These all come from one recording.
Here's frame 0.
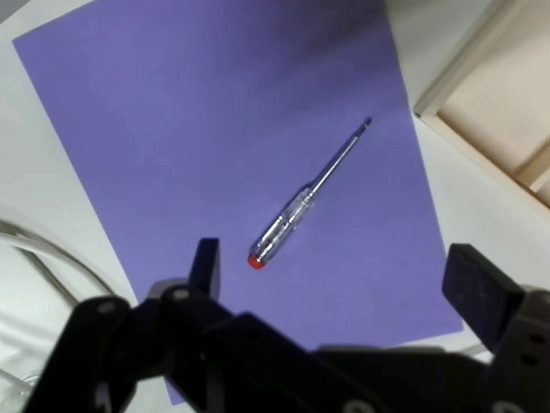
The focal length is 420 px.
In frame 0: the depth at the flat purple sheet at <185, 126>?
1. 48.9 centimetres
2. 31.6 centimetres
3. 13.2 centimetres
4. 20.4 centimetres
2.
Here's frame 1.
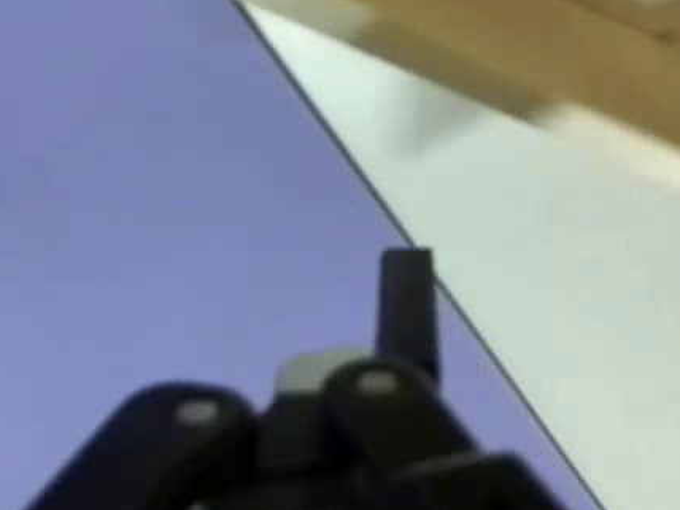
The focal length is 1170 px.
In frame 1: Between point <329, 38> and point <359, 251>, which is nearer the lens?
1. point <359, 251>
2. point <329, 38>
2.
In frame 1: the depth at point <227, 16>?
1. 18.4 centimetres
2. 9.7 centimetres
1.
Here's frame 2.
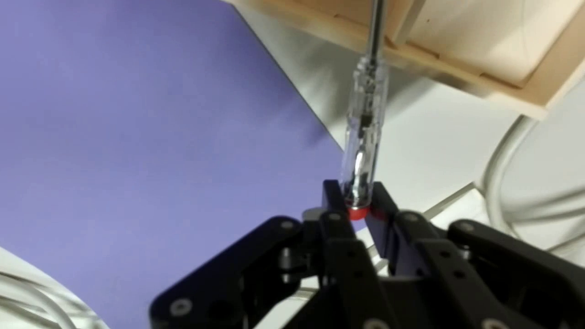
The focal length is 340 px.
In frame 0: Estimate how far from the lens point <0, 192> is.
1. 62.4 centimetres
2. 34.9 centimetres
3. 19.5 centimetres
2.
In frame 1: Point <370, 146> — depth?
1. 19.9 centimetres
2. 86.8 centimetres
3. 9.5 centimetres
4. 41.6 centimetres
1.
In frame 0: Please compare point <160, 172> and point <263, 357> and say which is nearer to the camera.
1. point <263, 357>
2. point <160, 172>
1.
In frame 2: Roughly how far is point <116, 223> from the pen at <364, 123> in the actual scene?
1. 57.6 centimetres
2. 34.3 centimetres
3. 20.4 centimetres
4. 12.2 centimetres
3.
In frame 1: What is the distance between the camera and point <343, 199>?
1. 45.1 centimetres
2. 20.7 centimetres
2.
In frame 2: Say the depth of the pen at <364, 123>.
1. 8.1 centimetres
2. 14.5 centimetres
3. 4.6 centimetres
2.
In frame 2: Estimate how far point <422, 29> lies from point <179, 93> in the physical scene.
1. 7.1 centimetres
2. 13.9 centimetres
2.
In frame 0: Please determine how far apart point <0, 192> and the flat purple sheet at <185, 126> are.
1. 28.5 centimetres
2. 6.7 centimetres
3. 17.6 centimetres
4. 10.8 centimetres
3.
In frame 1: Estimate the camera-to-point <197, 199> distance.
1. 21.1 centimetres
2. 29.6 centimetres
1.
